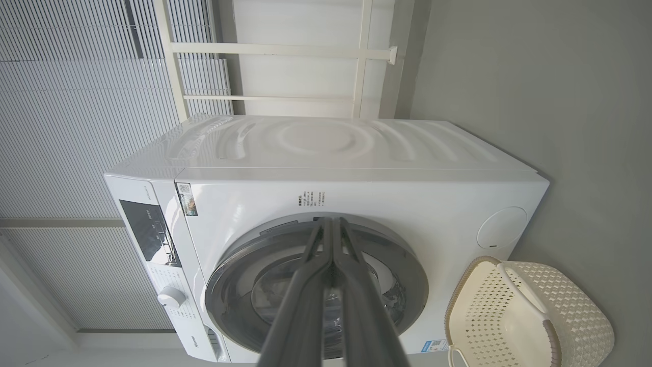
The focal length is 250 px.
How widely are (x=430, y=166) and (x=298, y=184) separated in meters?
0.271

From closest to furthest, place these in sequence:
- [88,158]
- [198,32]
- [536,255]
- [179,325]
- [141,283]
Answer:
[536,255] → [179,325] → [198,32] → [88,158] → [141,283]

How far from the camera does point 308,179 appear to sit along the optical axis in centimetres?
44.2

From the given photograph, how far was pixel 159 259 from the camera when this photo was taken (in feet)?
1.648

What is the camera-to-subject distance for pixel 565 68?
44.5cm

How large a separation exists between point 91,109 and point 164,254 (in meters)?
1.345

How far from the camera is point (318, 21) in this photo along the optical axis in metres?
1.139

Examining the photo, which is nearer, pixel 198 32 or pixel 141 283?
pixel 198 32

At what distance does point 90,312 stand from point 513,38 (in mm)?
3009

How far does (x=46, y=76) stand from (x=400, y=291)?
1891 mm

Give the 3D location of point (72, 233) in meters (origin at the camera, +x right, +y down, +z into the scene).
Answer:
(-1.679, 0.199, 1.612)

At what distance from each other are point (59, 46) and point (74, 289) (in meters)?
1.702

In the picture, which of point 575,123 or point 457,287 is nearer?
point 575,123

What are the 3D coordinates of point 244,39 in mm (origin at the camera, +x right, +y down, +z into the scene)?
(-377, -770, 1161)

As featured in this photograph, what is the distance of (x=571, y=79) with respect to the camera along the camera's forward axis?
434 mm

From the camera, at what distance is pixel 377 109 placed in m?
1.344

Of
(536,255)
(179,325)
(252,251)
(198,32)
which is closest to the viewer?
(252,251)

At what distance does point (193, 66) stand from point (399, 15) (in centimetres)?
99.5

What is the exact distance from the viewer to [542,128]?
49.7 cm

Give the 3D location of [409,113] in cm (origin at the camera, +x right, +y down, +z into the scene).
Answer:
(39.3, -41.5, 114.7)

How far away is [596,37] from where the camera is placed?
38.7 centimetres

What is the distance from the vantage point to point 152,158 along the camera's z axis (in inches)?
18.93
